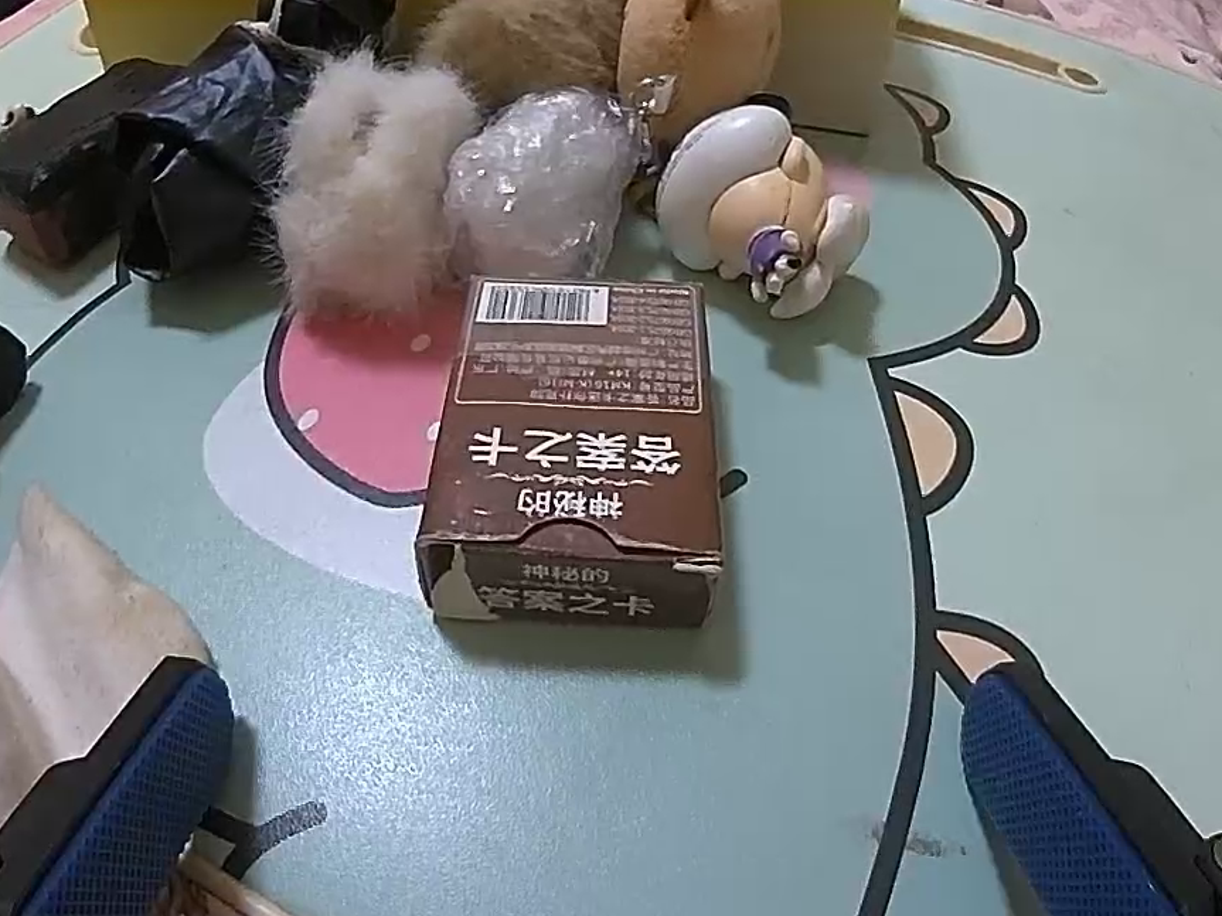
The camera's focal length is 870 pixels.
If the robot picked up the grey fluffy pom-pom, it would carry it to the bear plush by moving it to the right in the frame.
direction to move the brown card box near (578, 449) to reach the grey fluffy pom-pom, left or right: left
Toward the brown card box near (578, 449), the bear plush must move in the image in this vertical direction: down.
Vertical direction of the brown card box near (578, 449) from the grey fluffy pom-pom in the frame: down
